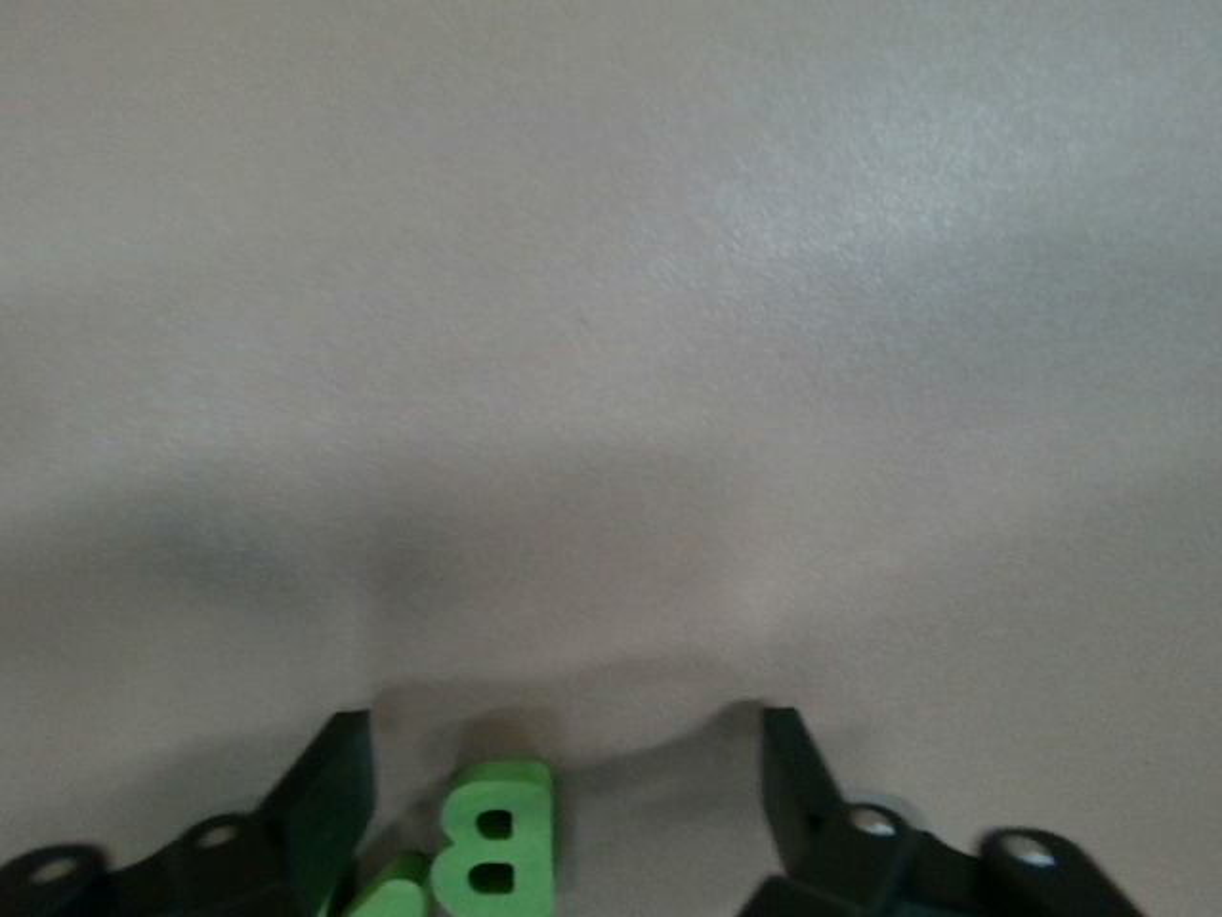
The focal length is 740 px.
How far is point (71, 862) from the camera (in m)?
0.100
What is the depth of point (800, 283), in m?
0.146
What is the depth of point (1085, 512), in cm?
15.0
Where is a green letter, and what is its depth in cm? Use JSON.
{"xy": [493, 868], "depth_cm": 15.7}
